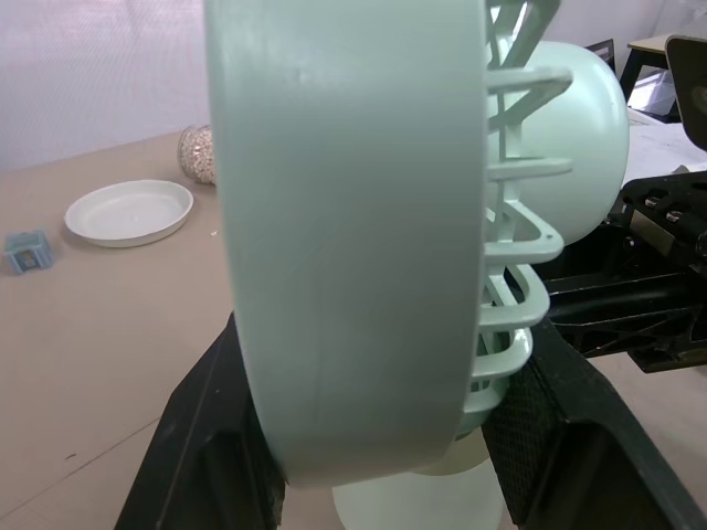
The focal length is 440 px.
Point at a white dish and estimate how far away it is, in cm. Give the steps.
Location: (129, 212)
Edge pixels: (64, 222), (192, 206)
Size in pixels = √((192 − 64)² + (222 − 206)²) = 129 px
Real size ≈ 10.7 cm
Distance from the camera = focal length × real size ÷ size in pixels = 440 × 10.7 ÷ 129 = 36.5 cm
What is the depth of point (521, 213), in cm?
6.6
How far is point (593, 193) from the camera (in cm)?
10.8
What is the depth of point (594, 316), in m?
0.114
